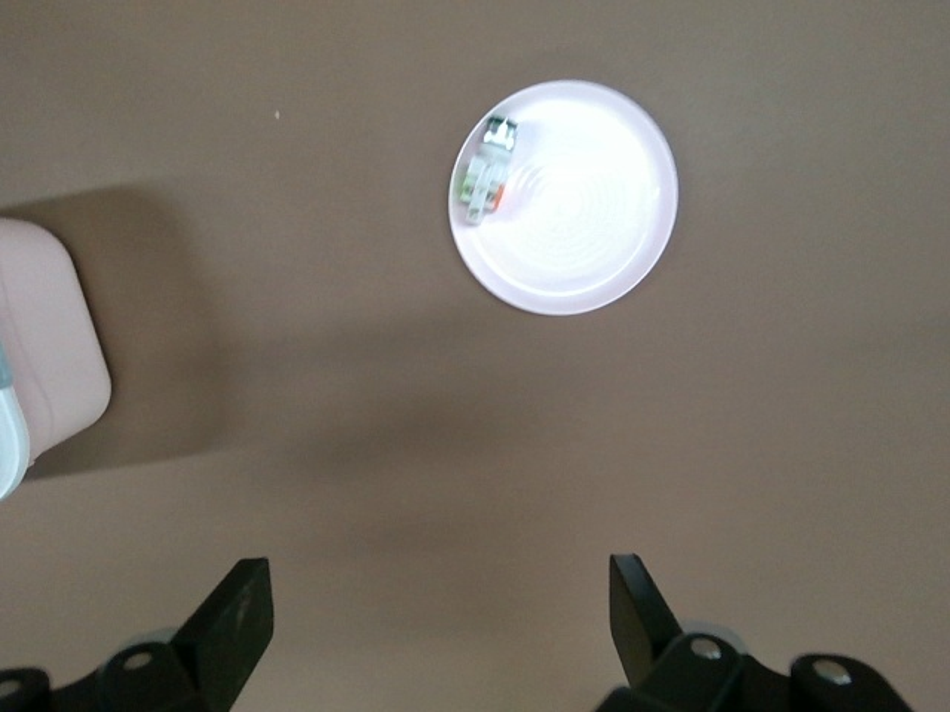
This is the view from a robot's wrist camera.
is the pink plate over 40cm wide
nope
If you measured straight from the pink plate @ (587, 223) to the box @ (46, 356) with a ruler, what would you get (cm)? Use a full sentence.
The box lies at a distance from the pink plate of about 45.7cm.
